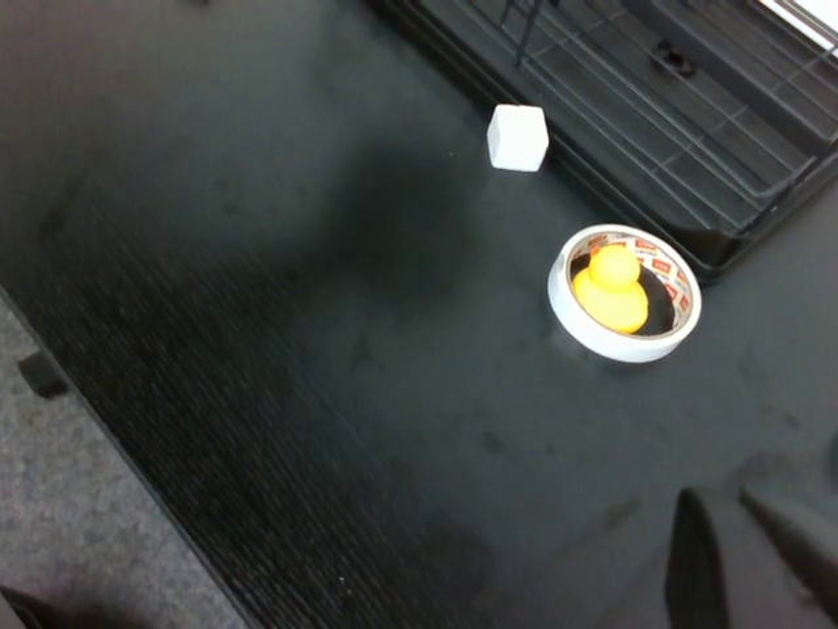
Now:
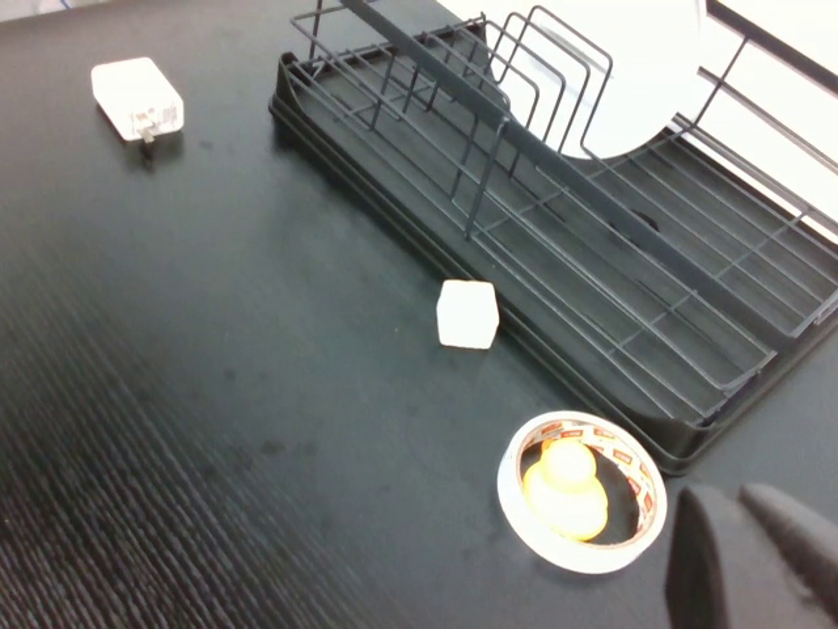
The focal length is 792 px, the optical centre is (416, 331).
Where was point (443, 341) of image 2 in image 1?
[494, 164]
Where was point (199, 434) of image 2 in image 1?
[281, 242]
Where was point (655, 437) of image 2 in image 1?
[691, 248]
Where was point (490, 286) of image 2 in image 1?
[540, 110]
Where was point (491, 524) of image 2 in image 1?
[544, 323]
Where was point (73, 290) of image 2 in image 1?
[152, 112]
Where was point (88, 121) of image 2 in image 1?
out of view
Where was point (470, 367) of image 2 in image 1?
[520, 188]
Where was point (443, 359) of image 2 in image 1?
[494, 181]
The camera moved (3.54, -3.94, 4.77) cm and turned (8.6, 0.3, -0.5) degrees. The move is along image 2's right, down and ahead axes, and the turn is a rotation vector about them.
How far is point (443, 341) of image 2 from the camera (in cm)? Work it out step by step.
Match in image 1: (494, 164)
Lens distortion: small
Corrected for the turn = (494, 164) rotated by (-8.6, -0.3, 0.5) degrees = (489, 286)
Disparity in y = 286 - 341 = -55 px
Pixels from centre = 286 - 331 = -45 px
Depth = (focal length · move down - pixels from centre · move ahead) / disparity = (792 · (-3.94) - (-45) · 4.77) / (-55) = (-3120.48 - (-214.65)) / (-55) = -2905.83 / (-55) = 52.8 cm
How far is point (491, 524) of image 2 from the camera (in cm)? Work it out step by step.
Match in image 1: (544, 323)
Lens distortion: small
Corrected for the turn = (544, 323) rotated by (-8.6, -0.3, 0.5) degrees = (541, 444)
Disparity in y = 444 - 524 = -80 px
Pixels from centre = 444 - 331 = 113 px
Depth = (focal length · move down - pixels from centre · move ahead) / disparity = (792 · (-3.94) - 113 · 4.77) / (-80) = (-3120.48 - 539.01) / (-80) = -3659.49 / (-80) = 45.7 cm
